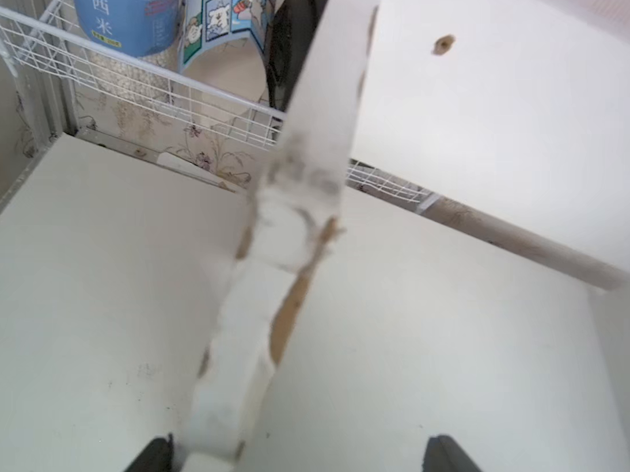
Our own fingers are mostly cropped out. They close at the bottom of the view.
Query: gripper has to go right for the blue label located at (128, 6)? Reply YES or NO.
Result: NO
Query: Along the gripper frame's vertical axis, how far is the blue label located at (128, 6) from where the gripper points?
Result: 9.7 cm up
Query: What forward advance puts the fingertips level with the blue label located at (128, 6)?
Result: 17.5 cm
